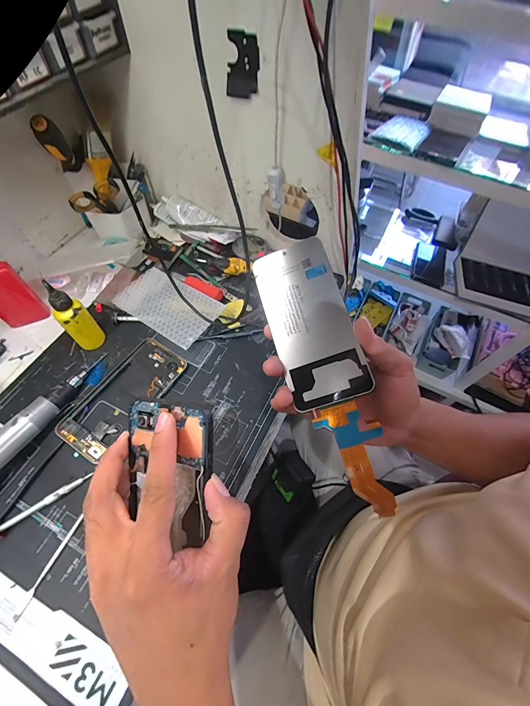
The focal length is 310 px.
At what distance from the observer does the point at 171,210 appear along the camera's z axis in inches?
21.32

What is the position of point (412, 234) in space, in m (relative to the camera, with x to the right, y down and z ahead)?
(0.434, -0.349, 0.911)

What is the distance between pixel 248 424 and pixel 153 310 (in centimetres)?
22.1

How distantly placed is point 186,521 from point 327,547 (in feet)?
0.885

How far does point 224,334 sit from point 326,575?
341mm

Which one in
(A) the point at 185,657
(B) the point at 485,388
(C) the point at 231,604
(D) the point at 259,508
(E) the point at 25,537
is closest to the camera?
(A) the point at 185,657

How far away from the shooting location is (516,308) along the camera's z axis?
702mm

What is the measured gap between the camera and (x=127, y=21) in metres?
0.365

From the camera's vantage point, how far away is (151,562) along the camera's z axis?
177mm

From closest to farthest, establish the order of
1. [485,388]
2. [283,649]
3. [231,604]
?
[231,604]
[283,649]
[485,388]

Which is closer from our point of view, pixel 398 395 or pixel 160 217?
pixel 398 395

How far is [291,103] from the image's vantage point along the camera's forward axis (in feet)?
1.171

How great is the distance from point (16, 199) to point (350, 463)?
58.0 centimetres

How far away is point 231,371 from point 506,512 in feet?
1.053

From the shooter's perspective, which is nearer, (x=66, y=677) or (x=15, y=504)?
(x=66, y=677)

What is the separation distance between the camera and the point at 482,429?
1.123 ft

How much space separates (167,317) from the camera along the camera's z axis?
451 mm

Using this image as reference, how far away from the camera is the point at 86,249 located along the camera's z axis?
0.546 metres

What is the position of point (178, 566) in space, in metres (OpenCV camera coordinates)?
(-0.052, 0.128, 0.185)

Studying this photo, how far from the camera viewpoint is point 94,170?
0.481m

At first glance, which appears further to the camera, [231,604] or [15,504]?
[15,504]

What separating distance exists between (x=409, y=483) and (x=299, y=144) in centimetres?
51.1

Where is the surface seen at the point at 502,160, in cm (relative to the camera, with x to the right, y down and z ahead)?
(48.3, -39.3, 63.1)
